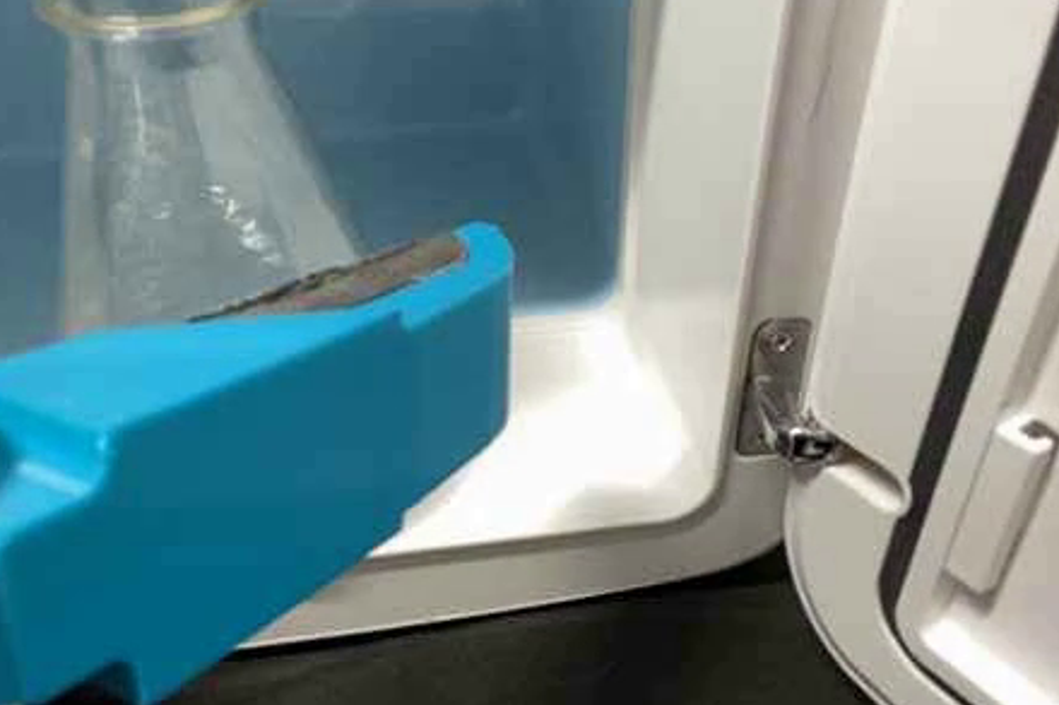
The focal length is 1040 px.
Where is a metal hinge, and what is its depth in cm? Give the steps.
Position in the image: (781, 429)
Edge pixels: (788, 318), (788, 460)
Span in pixels = 460 - 318 = 142 px
Actual span ≈ 2.8 cm
Depth = focal length * actual span / span in pixels = 1040 * 2.8 / 142 = 20.5 cm
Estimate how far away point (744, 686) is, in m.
0.234
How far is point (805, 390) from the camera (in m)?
0.207
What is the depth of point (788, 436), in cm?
20.3
